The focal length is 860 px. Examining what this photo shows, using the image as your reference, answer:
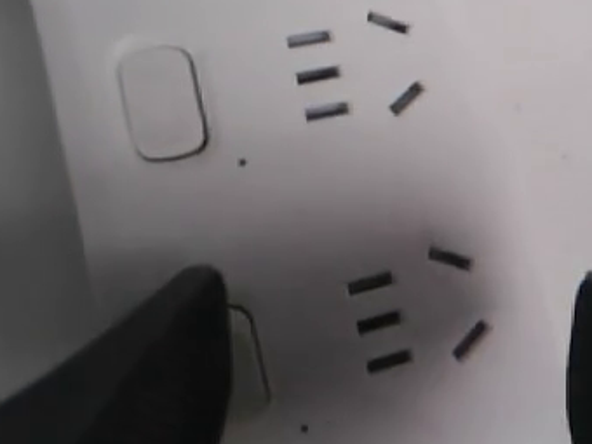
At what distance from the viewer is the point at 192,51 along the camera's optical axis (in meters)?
0.138

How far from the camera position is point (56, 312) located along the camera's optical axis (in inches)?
6.11

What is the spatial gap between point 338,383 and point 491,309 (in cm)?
2.9

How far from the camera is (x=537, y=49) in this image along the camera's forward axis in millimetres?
176

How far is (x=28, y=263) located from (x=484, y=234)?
78 millimetres

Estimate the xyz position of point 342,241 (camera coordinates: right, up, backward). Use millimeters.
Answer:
(7, -3, -140)

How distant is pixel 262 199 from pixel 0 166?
0.049 m

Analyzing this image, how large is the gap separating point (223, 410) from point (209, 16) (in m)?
0.061

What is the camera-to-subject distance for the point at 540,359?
14.6 cm

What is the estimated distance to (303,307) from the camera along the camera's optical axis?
0.454ft

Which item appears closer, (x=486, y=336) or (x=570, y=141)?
(x=486, y=336)

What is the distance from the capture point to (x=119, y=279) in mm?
135

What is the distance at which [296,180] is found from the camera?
13.9 cm

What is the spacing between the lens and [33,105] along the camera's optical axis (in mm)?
156

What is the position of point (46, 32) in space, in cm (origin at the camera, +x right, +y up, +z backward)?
(-3.8, 2.9, -13.6)

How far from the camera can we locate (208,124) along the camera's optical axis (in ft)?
0.451

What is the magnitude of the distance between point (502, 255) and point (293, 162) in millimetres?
39

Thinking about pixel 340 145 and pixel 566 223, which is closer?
pixel 340 145

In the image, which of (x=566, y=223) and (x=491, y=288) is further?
(x=566, y=223)

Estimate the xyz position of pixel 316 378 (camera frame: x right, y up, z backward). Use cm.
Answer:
(0.3, -2.4, -13.8)

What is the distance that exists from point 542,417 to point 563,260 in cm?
4.2
